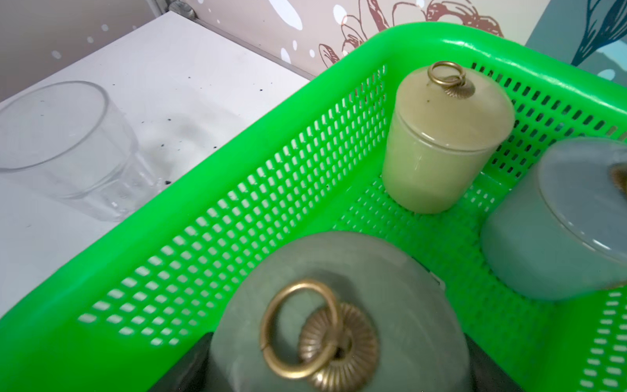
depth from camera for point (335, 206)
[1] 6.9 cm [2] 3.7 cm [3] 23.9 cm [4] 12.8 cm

[3]

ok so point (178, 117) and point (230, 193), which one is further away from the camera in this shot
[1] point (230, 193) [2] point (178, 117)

[2]

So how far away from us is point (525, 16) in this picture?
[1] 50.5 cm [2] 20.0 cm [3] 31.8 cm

[2]

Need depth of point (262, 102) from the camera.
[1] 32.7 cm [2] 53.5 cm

[1]

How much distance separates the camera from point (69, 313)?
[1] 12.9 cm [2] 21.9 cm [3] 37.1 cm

[1]

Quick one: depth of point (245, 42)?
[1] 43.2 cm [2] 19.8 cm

[1]

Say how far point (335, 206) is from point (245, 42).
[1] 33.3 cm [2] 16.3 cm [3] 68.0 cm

[1]

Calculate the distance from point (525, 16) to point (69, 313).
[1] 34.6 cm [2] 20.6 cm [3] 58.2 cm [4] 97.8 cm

[1]

